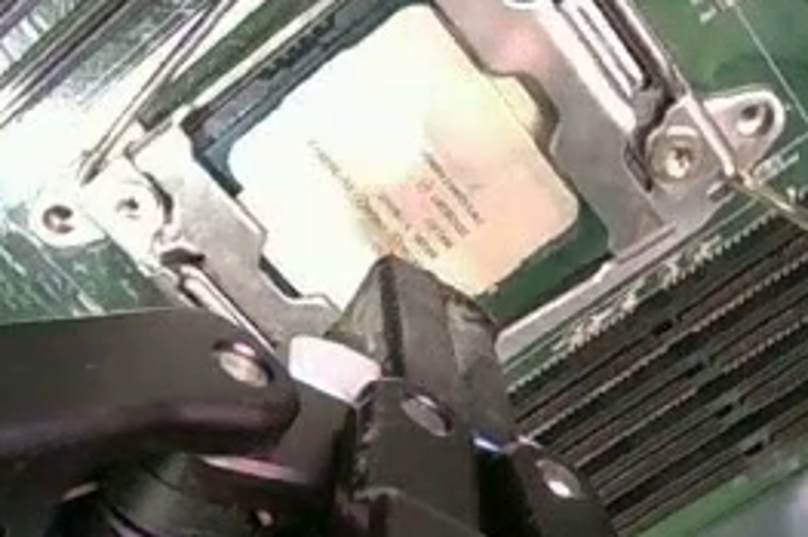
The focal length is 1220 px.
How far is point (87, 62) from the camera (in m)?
0.184
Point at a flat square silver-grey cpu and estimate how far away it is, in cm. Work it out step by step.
Pixel: (410, 158)
Opposite edges: (283, 272), (523, 91)
Span in the image = √((523 − 283)² + (272 − 91)²) = 301 px
True span ≈ 4.6 cm
Depth = focal length × true span / span in the image = 1220 × 4.6 / 301 = 18.6 cm
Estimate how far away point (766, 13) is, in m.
0.182
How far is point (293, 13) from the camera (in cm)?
17.8
